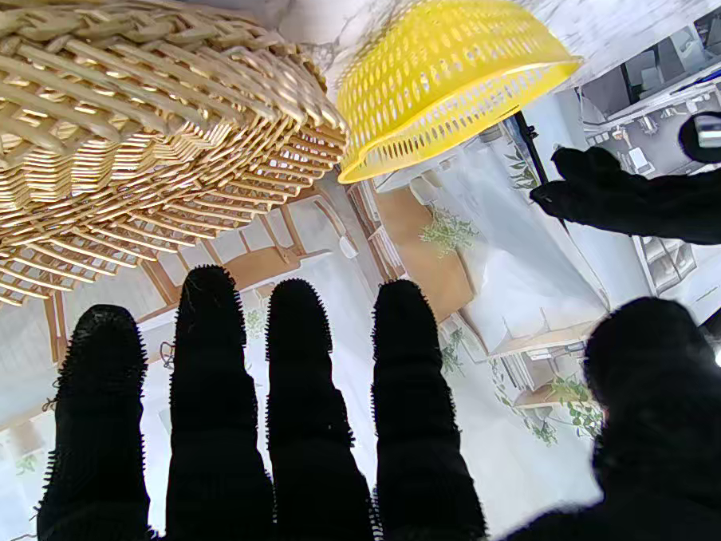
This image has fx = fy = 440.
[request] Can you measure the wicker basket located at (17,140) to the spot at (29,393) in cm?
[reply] 56.3 cm
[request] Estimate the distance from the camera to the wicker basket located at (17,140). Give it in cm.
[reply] 11.0 cm
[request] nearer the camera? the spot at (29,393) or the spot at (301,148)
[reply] the spot at (301,148)
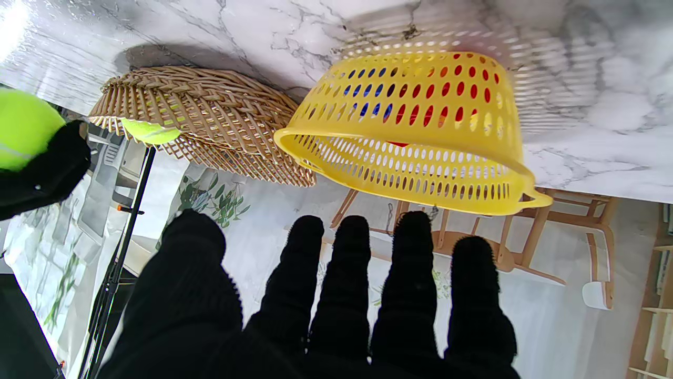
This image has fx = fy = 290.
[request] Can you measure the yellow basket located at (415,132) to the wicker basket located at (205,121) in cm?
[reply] 18.6 cm
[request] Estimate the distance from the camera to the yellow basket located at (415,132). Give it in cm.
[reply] 13.5 cm
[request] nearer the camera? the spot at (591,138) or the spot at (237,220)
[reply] the spot at (591,138)
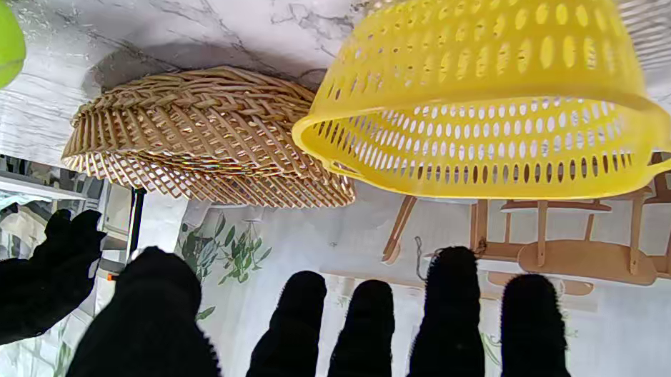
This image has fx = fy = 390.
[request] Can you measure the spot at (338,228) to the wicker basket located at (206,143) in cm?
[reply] 59.2 cm
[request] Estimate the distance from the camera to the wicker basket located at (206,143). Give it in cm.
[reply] 26.5 cm
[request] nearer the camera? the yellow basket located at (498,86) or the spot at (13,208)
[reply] the yellow basket located at (498,86)
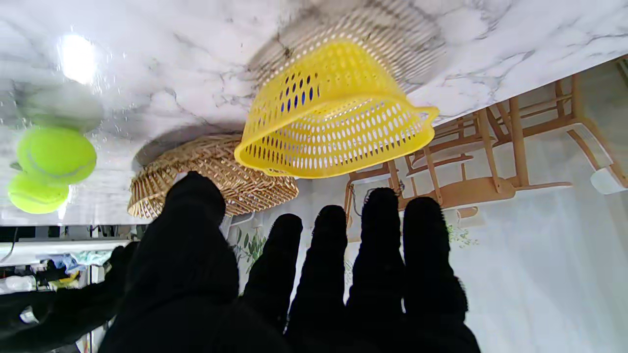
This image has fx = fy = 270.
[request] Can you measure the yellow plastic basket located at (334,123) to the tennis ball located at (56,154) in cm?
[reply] 29.5 cm
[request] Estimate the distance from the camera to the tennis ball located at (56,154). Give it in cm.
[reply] 26.5 cm
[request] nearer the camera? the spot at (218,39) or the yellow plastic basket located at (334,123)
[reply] the spot at (218,39)
